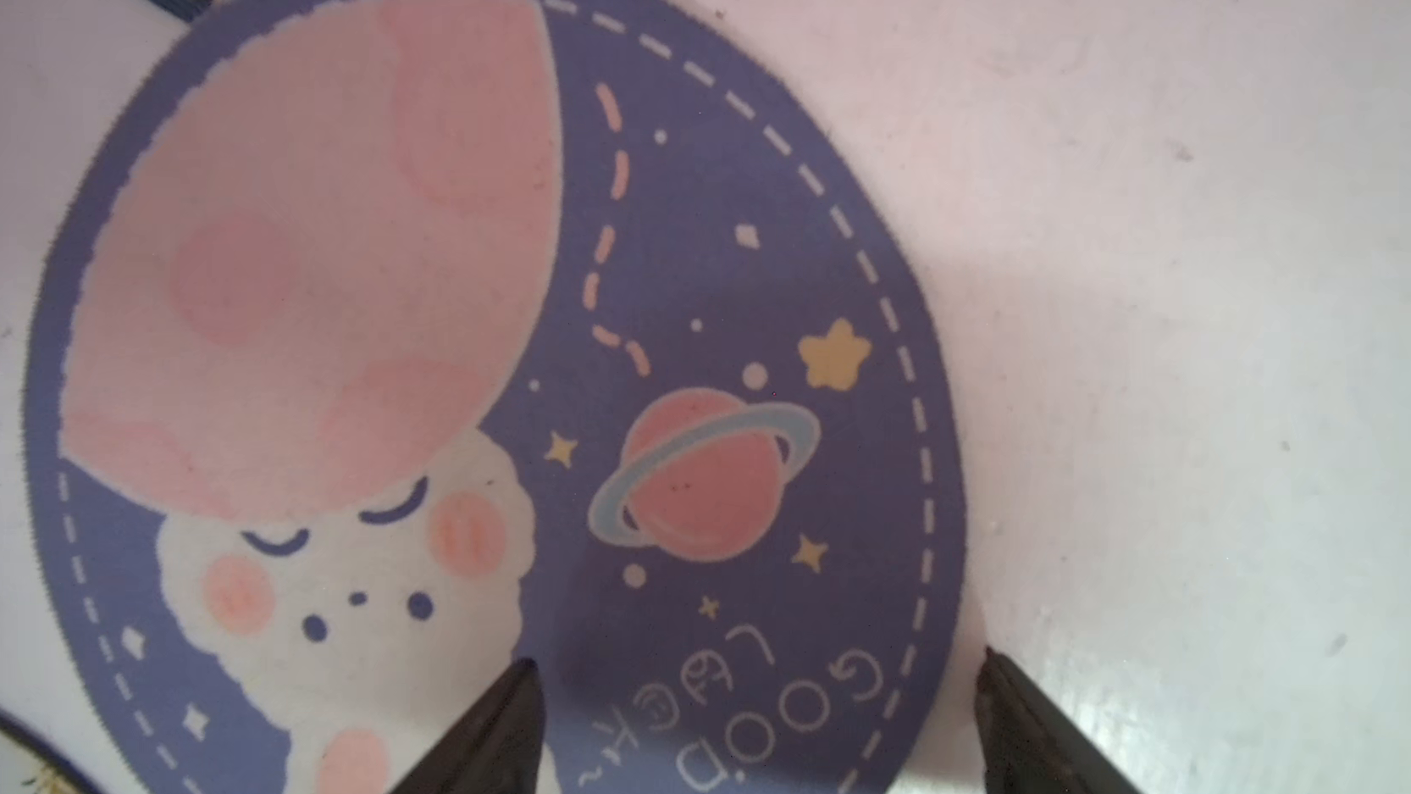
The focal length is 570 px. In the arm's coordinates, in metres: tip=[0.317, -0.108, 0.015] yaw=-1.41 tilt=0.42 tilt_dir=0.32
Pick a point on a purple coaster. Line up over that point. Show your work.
Purple coaster: at (486, 374)
Spot straight below the gripper: (752, 670)
Gap right in the image ≈ -0.047 m
Gap up in the image ≈ 0.049 m
Image right, in the arm's axes = (cos(yaw), sin(yaw)) = (cos(-1.41), sin(-1.41)) = (0.160, -0.987)
Image up, in the arm's axes = (-sin(yaw), cos(yaw)) = (0.987, 0.160)
Move = gap right × image right + gap up × image up = -0.047 × (0.160, -0.987) + 0.049 × (0.987, 0.160) = (0.041, 0.054) m
Goal = tip + move = (0.317, -0.108) + (0.041, 0.054) = (0.358, -0.054) m
Distance to move = √(0.041² + 0.054²) = 0.068 m
Lined up to begin with (within 0.02 m)? 0.068 ≥ 0.02, so no
